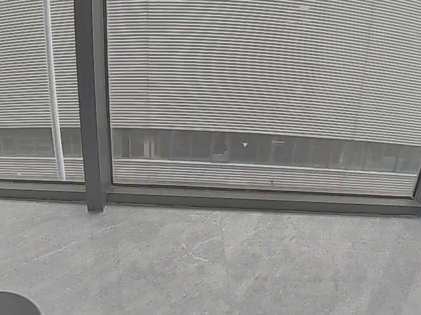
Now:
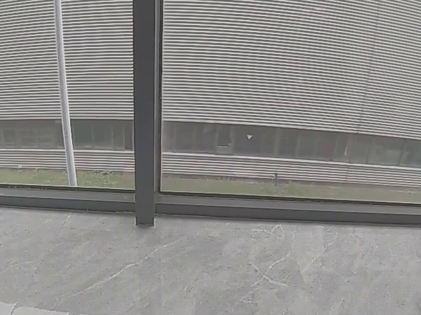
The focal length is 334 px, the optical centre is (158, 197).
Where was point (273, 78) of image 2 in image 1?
[206, 80]
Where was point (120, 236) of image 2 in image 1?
[72, 220]
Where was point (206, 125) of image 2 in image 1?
[148, 123]
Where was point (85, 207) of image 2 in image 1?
[47, 197]
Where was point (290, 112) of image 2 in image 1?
[223, 110]
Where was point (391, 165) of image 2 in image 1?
[329, 157]
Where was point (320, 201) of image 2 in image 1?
[260, 192]
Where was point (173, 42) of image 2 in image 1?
[116, 52]
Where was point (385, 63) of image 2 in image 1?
[313, 61]
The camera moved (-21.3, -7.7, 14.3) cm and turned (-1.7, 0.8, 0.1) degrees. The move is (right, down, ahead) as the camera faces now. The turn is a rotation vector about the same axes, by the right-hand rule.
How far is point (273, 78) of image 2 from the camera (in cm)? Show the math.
Match in image 1: (206, 80)
Lens distortion: too large to triangulate
Estimated depth ≈ 99.4 cm
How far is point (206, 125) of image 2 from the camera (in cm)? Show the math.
Match in image 1: (148, 123)
Lens distortion: small
Without the rotation = (148, 123) rotated by (1.7, -0.8, -0.1) degrees = (143, 113)
Shift in x = 143 - 206 = -63 px
Pixels from centre = 143 - 158 = -15 px
Depth = (focal length * move right - pixels from centre * move ahead) / shift = (334 * (-21.3) - (-15) * 14.3) / (-63) = (-7114.2 - (-214.5)) / (-63) = -6899.7 / (-63) = 109.5 cm
